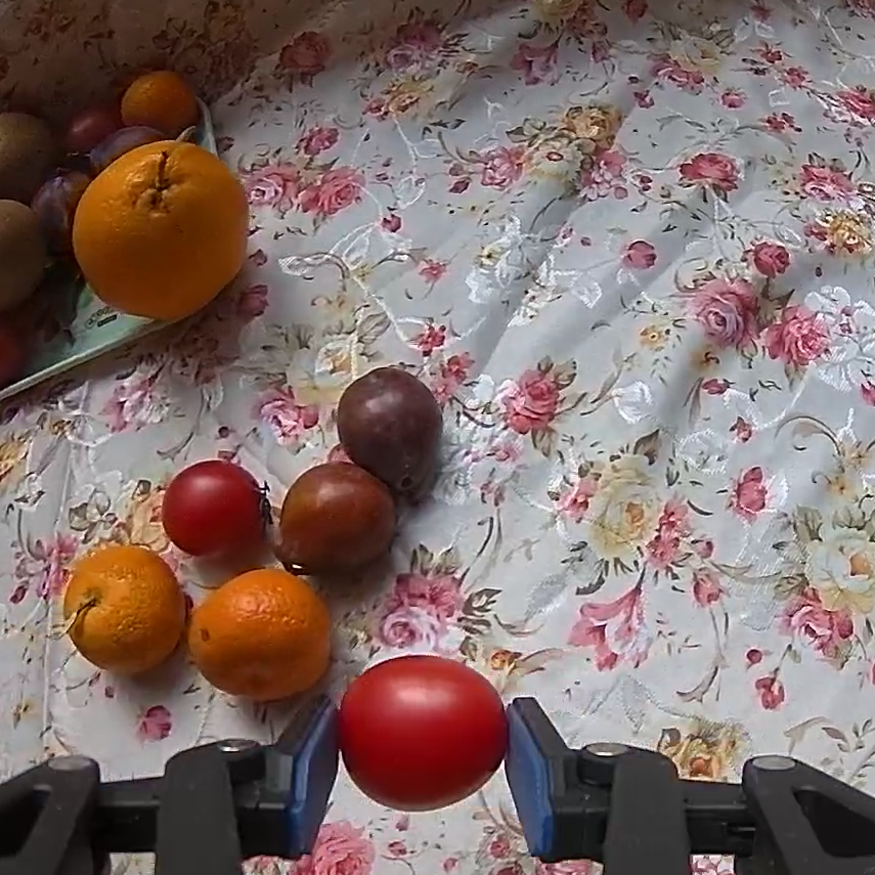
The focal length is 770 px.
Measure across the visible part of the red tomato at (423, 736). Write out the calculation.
Real size ≈ 2.7 cm
Edges: (415, 654), (430, 809)
Size in the image = √((430 − 415)² + (809 − 654)²) = 156 px
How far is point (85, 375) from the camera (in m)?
0.29
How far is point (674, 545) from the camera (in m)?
0.24
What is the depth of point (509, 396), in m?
0.26
